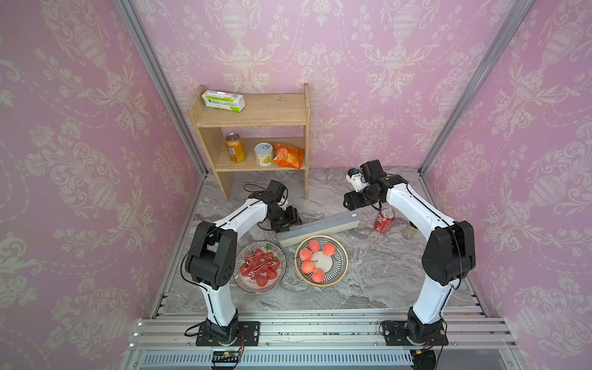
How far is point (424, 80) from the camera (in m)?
0.89
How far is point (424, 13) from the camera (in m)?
0.73
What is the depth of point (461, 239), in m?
0.52
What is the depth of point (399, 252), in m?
0.94
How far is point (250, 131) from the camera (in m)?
1.07
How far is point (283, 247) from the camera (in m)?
0.94
